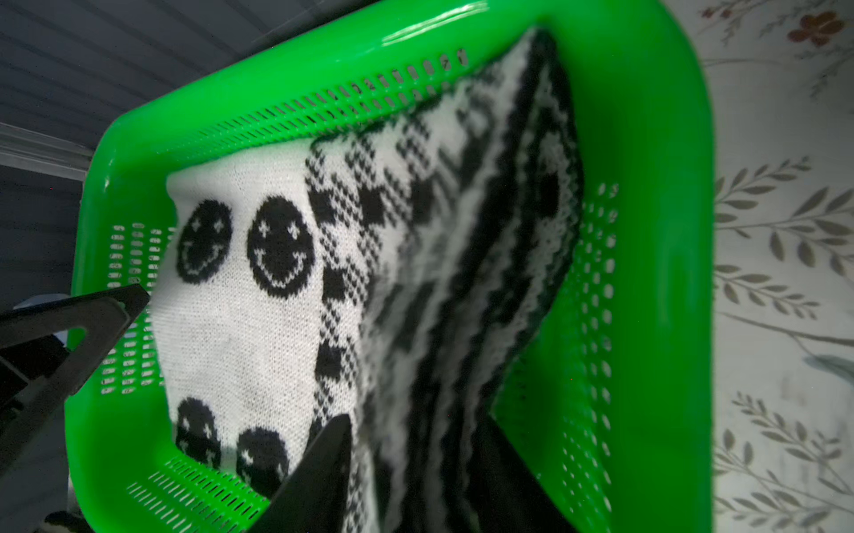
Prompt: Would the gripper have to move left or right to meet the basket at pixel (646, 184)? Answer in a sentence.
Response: In this image, the basket at pixel (646, 184) sits on the gripper's right.

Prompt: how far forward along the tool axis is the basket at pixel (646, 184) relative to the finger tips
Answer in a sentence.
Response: In the gripper's forward direction, the gap from the tips to the basket at pixel (646, 184) measures 1.7 centimeters.

